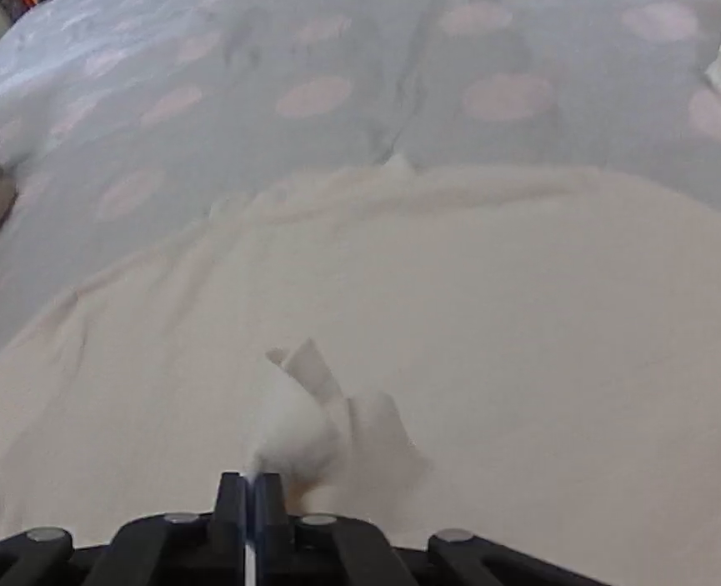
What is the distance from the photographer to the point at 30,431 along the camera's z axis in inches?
14.44

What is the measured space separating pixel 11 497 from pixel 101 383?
96 mm

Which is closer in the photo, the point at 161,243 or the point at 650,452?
the point at 650,452

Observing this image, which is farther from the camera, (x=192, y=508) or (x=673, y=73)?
(x=673, y=73)

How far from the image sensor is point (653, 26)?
0.48 metres

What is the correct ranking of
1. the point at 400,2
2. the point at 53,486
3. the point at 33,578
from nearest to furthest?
the point at 33,578
the point at 53,486
the point at 400,2

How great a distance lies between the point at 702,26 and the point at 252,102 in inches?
16.92

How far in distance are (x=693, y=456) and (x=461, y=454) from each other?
0.11 meters

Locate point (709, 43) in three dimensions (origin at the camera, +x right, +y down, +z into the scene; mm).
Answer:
(306, -213, 443)

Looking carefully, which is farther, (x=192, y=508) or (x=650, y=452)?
(x=192, y=508)

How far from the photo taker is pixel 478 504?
0.26 meters

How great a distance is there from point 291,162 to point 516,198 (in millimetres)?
187

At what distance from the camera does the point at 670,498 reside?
239 mm

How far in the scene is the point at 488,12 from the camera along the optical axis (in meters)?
0.57

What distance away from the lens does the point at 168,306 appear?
408 mm

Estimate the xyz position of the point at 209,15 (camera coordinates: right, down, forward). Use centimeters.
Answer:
(-19.5, -38.9, 79.0)

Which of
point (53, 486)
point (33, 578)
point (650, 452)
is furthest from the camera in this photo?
point (53, 486)

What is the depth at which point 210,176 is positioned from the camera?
1.657 ft

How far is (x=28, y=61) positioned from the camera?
3.331 feet

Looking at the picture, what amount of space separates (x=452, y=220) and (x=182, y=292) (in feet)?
0.61

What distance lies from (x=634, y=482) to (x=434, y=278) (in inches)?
6.43

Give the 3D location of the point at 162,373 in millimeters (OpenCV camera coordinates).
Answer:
(-121, 49, 368)

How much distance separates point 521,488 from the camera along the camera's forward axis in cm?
26.4
